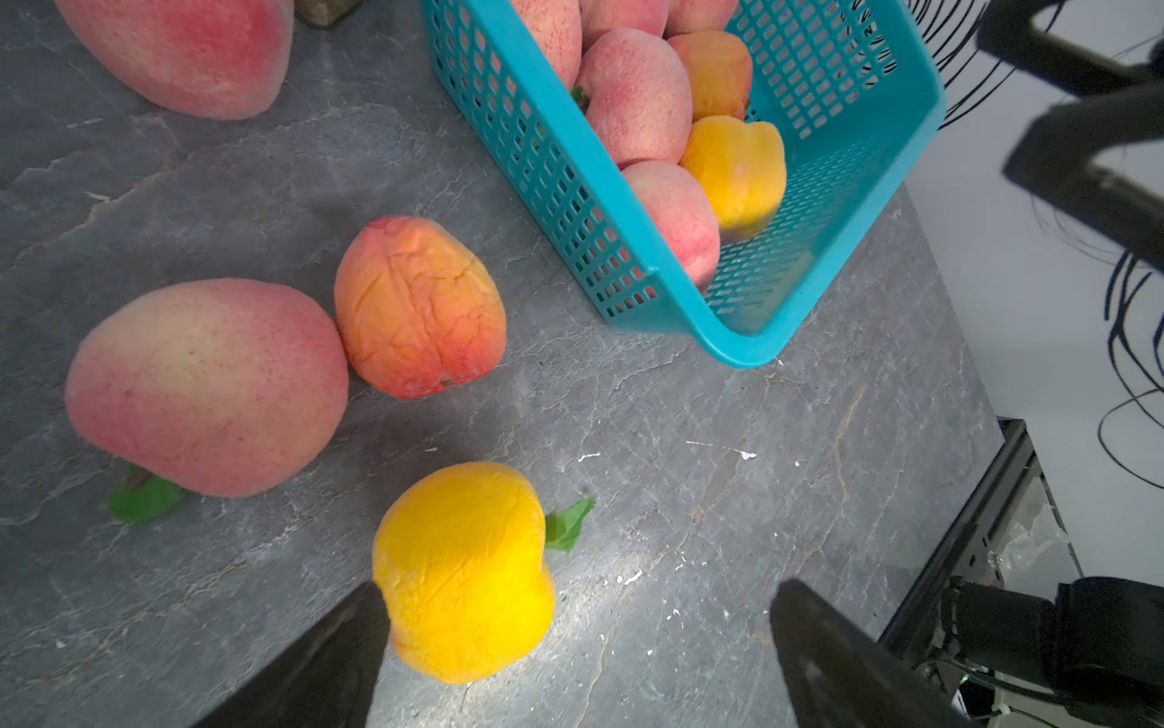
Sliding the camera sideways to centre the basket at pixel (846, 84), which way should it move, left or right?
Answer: Right.
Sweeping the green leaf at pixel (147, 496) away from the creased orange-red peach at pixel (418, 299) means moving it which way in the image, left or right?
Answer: Left.
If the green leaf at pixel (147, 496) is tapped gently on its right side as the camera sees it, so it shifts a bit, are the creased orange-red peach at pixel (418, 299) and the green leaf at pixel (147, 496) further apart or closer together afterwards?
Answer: Further apart.
